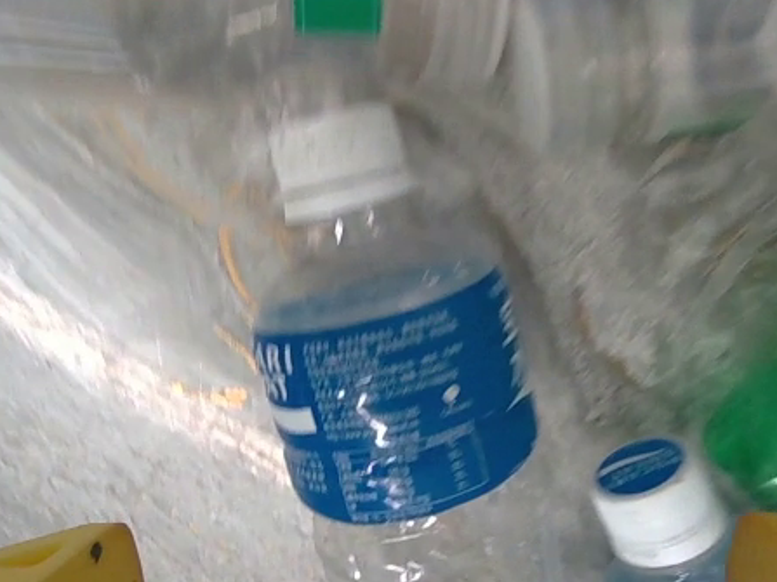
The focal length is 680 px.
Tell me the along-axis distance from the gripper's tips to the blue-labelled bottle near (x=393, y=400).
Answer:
That'd be 4.8 cm.
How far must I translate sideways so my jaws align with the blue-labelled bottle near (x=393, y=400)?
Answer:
Should be 0.8 cm left.
